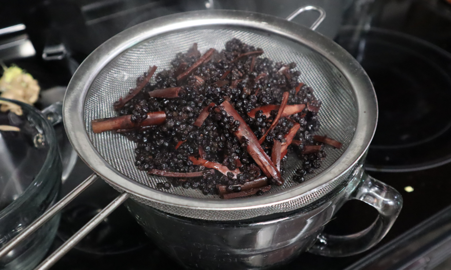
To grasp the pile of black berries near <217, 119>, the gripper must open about 12.0 centimetres.
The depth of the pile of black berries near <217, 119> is 28.0 centimetres.
